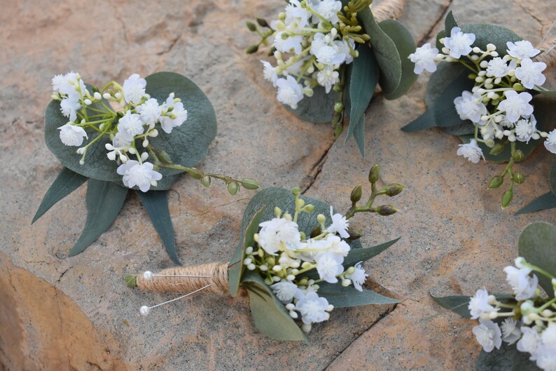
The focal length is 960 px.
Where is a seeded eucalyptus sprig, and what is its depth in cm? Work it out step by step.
Pixel: (373, 196)
Edges: (345, 215), (397, 183)
Size in pixels = √((397 − 345)² + (215 − 183)²) = 61 px
Actual size ≈ 2.6 cm
Distance from the camera = focal length × actual size / size in pixels = 960 × 2.6 / 61 = 40.9 cm
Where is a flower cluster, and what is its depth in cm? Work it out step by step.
Pixel: (302, 259)
Edges: (275, 209), (332, 308)
Size in pixels = √((332 − 275)² + (308 − 209)²) = 114 px
Actual size ≈ 4.6 cm
Distance from the camera = focal length × actual size / size in pixels = 960 × 4.6 / 114 = 38.7 cm
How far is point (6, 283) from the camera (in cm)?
44.4
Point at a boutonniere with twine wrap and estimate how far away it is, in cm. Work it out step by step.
Pixel: (288, 262)
Edges: (141, 308), (397, 239)
Size in pixels = √((397 − 141)² + (308 − 239)²) = 265 px
Actual size ≈ 10.8 cm
Distance from the camera = focal length × actual size / size in pixels = 960 × 10.8 / 265 = 39.1 cm
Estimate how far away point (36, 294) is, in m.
0.435
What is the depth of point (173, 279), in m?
0.407
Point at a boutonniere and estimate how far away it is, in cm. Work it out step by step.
Pixel: (127, 146)
Edges: (58, 158), (216, 129)
Size in pixels = √((216 − 58)² + (158 − 129)²) = 161 px
Actual size ≈ 7.2 cm
Distance from the camera = focal length × actual size / size in pixels = 960 × 7.2 / 161 = 42.9 cm
